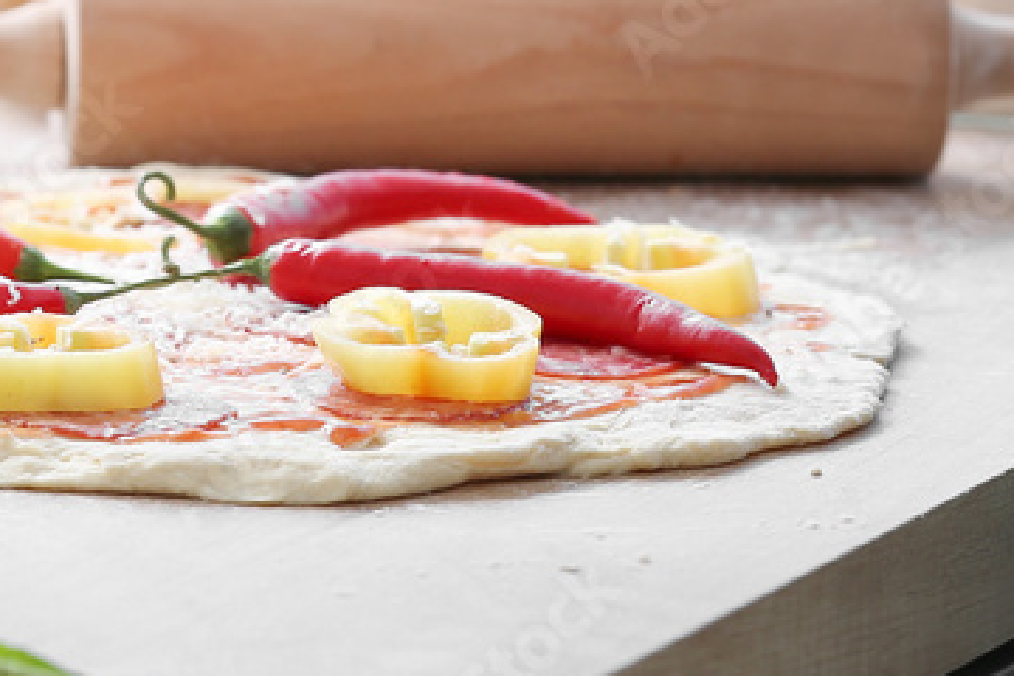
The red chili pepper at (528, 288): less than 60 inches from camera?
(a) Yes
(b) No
a

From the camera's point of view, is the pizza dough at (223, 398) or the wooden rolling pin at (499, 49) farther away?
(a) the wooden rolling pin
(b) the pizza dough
a

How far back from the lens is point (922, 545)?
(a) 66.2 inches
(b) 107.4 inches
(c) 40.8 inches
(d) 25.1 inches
c

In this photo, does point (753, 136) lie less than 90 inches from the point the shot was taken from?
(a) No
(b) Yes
b

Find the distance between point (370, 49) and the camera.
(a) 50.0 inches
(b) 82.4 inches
a

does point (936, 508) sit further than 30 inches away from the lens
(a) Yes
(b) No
a

